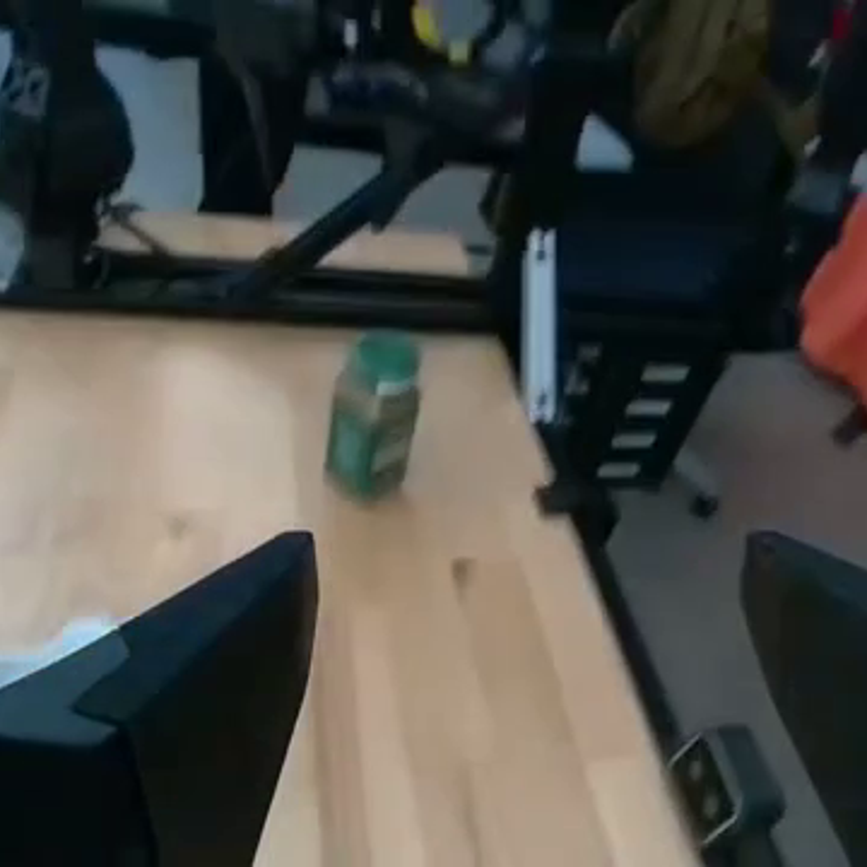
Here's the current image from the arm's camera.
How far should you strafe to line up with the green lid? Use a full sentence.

The off-center distance of the green lid from the gripper centerline is 5.4 cm to the left.

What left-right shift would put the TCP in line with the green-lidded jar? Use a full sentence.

The side-to-side move that centers the gripper on the green-lidded jar is 5.9 cm to the left.

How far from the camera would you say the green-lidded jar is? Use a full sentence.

The scene depth at the green-lidded jar is 48.4 cm.

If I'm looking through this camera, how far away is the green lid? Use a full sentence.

As far as I can tell, the green lid is 48.6 cm from the camera.

